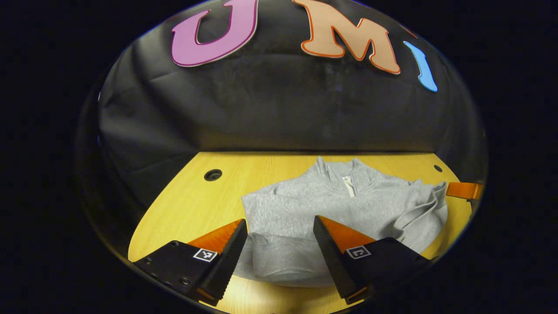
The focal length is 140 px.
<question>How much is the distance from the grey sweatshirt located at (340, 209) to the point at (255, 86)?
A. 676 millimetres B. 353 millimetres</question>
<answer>B</answer>
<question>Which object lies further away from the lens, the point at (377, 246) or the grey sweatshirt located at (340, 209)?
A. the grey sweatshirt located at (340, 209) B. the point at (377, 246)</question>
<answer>A</answer>
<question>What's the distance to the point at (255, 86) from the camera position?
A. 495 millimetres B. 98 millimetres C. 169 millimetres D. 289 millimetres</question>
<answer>D</answer>
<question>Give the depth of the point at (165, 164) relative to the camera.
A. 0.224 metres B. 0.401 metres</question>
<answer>B</answer>
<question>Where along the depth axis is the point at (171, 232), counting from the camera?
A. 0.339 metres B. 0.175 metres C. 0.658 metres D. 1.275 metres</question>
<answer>B</answer>
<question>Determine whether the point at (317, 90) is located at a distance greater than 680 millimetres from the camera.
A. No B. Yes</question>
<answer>A</answer>
